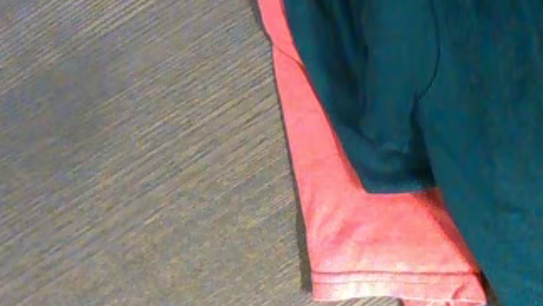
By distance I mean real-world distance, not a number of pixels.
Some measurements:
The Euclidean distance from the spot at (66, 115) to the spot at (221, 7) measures 4.2 inches.
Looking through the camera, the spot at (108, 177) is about 12.9 inches away.
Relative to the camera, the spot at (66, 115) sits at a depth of 13.2 inches.
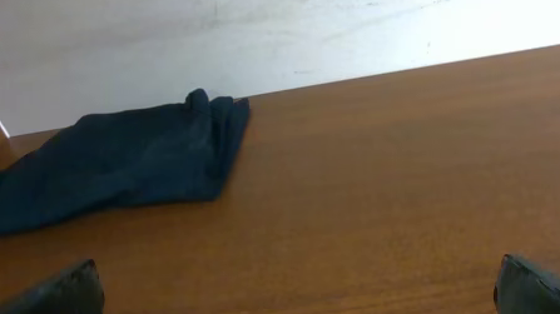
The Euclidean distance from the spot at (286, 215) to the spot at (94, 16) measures 17.4 inches.
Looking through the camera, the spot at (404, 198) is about 14.6 inches away.
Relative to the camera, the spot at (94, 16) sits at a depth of 23.8 inches.
